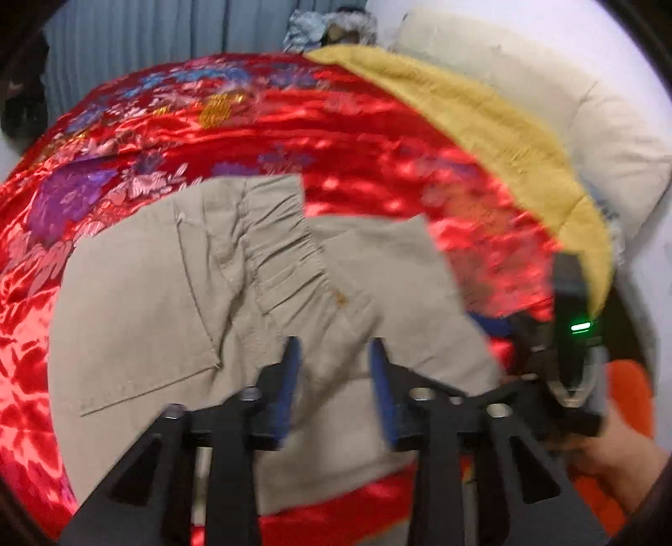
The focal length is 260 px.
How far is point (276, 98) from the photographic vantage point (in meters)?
0.419

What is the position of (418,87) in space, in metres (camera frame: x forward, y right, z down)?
(0.707, 0.304, -0.679)

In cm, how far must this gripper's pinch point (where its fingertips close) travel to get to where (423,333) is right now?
9.4

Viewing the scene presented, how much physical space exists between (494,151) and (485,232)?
414mm

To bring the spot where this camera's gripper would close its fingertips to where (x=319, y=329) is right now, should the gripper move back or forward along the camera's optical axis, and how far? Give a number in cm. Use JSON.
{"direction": "forward", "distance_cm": 4.2}

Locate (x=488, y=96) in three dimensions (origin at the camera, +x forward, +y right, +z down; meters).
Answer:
(0.564, 0.492, -0.576)

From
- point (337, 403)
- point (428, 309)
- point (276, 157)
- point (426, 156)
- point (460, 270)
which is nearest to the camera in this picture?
point (337, 403)

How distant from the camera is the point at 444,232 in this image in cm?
28.4

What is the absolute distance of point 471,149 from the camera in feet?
1.620

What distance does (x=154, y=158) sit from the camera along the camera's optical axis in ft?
0.898

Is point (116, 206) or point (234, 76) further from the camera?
point (234, 76)

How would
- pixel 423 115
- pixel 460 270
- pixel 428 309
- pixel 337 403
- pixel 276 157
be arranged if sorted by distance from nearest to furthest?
1. pixel 337 403
2. pixel 428 309
3. pixel 460 270
4. pixel 276 157
5. pixel 423 115

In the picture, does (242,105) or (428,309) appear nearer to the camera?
(428,309)

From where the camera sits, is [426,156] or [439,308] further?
[426,156]

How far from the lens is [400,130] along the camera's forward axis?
45.1 centimetres

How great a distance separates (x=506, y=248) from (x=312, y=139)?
322 mm

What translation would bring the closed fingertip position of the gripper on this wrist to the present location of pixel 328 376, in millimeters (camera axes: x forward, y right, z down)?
(28, -3, 28)

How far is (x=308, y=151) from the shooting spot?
334mm

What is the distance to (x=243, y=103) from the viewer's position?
0.375 metres

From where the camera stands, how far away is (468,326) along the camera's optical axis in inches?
7.91

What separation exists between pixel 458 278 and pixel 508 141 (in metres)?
0.597

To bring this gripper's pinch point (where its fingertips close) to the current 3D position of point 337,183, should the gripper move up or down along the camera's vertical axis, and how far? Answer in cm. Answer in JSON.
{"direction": "up", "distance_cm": 15.0}

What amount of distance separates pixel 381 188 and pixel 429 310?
18.1 centimetres

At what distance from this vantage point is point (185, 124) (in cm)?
31.2

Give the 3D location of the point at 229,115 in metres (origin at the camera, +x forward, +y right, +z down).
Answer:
(0.352, -0.177, -0.275)

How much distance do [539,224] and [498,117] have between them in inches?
18.18

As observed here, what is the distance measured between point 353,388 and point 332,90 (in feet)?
2.246
